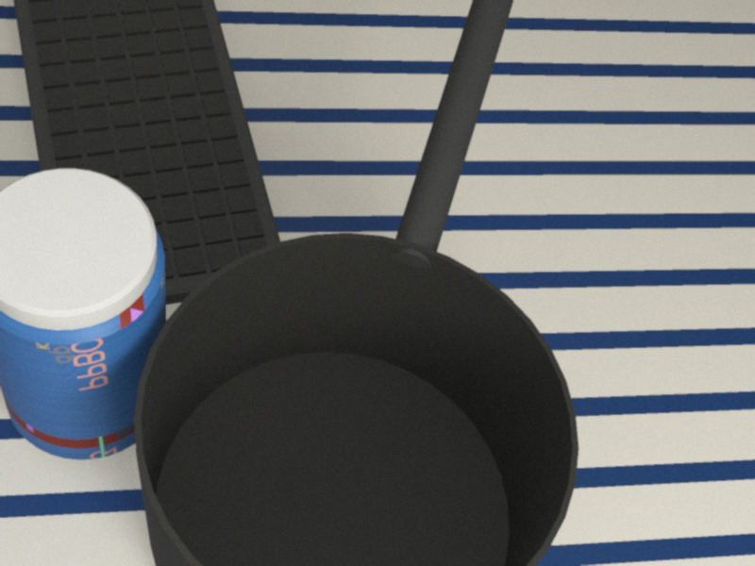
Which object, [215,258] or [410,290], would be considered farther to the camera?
[215,258]

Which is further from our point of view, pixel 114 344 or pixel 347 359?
pixel 347 359

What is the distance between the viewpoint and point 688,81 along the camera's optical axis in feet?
2.701

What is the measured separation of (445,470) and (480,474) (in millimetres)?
19

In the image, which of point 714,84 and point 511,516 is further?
point 714,84

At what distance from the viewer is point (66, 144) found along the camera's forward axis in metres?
0.697

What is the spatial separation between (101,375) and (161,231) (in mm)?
158

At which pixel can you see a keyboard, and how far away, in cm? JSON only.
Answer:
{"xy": [151, 121], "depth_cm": 71.6}

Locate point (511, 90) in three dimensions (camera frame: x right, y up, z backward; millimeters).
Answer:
(92, 133, -795)

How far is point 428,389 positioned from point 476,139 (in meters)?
0.194

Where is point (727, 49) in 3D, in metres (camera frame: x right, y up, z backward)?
(0.256, 0.171, -0.847)

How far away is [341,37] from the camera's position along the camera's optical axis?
800 millimetres

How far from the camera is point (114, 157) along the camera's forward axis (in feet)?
2.288

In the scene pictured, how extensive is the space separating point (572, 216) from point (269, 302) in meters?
0.238

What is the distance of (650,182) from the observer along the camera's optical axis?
0.768 meters

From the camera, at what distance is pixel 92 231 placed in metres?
0.510

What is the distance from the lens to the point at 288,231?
706mm

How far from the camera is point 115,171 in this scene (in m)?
0.692
